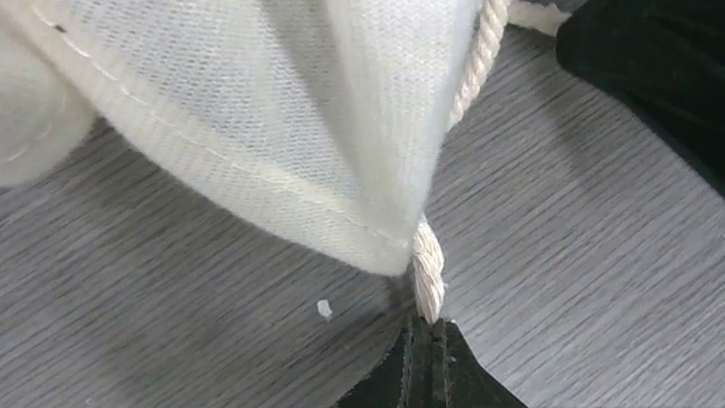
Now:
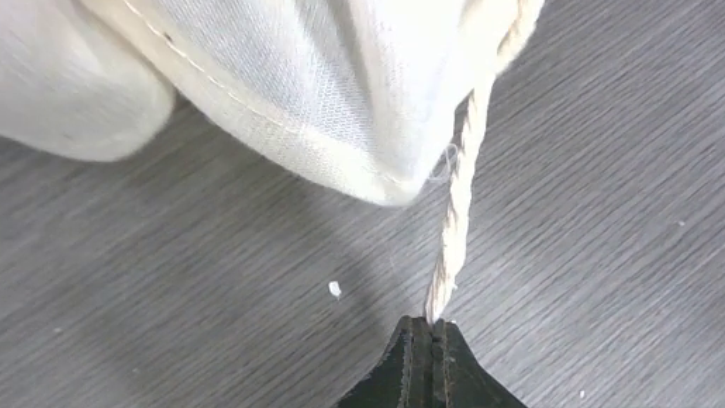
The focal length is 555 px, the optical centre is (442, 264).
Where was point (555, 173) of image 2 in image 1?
[583, 178]
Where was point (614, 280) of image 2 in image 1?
[647, 302]
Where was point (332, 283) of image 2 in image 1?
[322, 302]
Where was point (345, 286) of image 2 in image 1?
[336, 305]
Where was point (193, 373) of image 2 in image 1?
[156, 404]
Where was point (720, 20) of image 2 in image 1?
out of view
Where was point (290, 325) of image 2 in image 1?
[271, 350]
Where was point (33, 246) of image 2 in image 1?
out of view
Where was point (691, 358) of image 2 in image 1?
out of view
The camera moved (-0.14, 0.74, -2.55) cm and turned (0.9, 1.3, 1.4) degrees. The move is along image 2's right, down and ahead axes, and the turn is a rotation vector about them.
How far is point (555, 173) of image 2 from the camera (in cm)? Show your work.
Same point in image 1: (583, 178)
Lens distortion: small
With the camera's turn undone = (583, 178) rotated by (-0.9, -1.3, -1.4) degrees = (567, 184)
Parallax in x = 567 − 555 = 12 px
Pixels from centre = 567 − 442 = 125 px
Depth = (focal length × move right − pixels from centre × move ahead) ÷ parallax = (555 × (-0.14) − 125 × (-2.55)) ÷ 12 = (-77.7 − (-318.75)) ÷ 12 = 241.05 ÷ 12 = 20.1 cm
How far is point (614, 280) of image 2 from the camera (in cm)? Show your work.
Same point in image 1: (647, 302)
Lens distortion: small
With the camera's turn undone = (647, 302) rotated by (-0.9, -1.3, -1.4) degrees = (634, 306)
Parallax in y = 306 − 280 = 26 px
Pixels from centre = 306 − 264 = 42 px
Depth = (focal length × move down − pixels from centre × move ahead) ÷ parallax = (555 × 0.74 − 42 × (-2.55)) ÷ 26 = (410.7 − (-107.1)) ÷ 26 = 517.8 ÷ 26 = 19.9 cm
